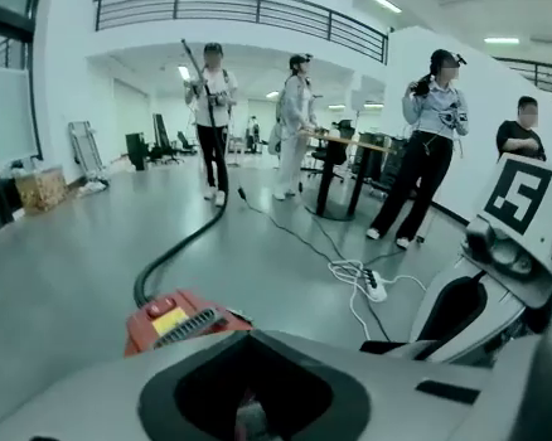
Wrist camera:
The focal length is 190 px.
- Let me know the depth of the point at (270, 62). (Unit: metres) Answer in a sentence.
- It's roughly 3.53 metres from the lens.
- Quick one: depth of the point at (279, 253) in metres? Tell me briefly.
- 1.25 metres from the camera.
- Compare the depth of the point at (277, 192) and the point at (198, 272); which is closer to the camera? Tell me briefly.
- the point at (198, 272)
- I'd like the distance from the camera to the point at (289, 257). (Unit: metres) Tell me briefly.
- Estimated at 1.22 metres.
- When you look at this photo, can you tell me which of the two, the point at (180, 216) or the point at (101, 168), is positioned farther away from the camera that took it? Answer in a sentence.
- The point at (101, 168) is the more distant one.
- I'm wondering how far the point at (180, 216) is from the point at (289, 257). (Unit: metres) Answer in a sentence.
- My estimate is 1.05 metres.
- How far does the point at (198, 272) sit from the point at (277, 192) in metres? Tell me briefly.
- Close to 1.46 metres.
